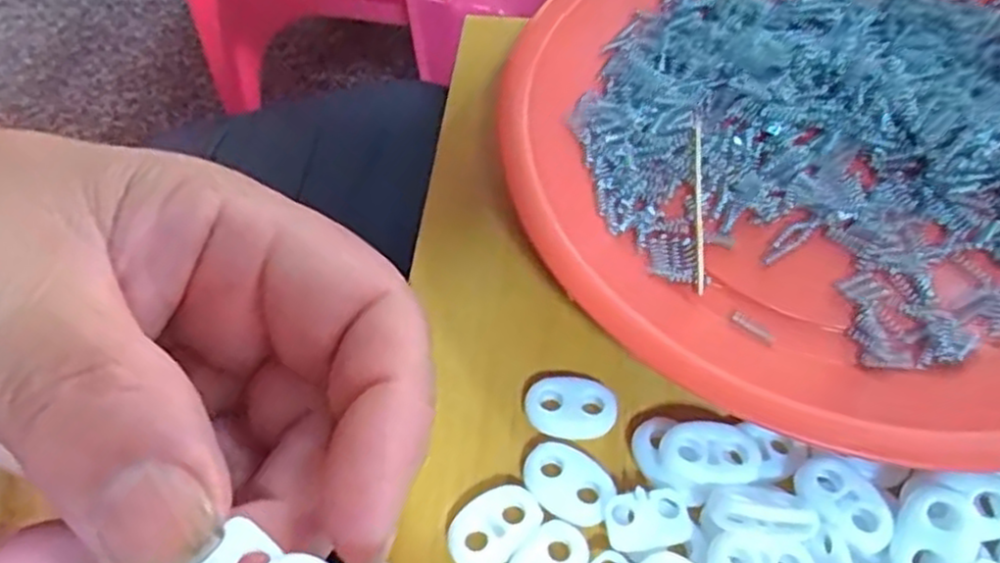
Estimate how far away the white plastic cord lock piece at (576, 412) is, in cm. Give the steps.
Opposite edges: (523, 407), (618, 407)
Physical size ≈ 2.3 cm
Apparent size = 618 − 523 = 95 px
Focal length ≈ 760 px
Distance from the camera = focal length × physical size ÷ apparent size = 760 × 2.3 ÷ 95 = 18.4 cm
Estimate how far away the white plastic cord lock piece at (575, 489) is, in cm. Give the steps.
Opposite edges: (524, 460), (607, 502)
Physical size ≈ 2.1 cm
Apparent size = √((607 − 524)² + (502 − 460)²) = 93 px
Distance from the camera = focal length × physical size ÷ apparent size = 760 × 2.1 ÷ 93 = 17.2 cm
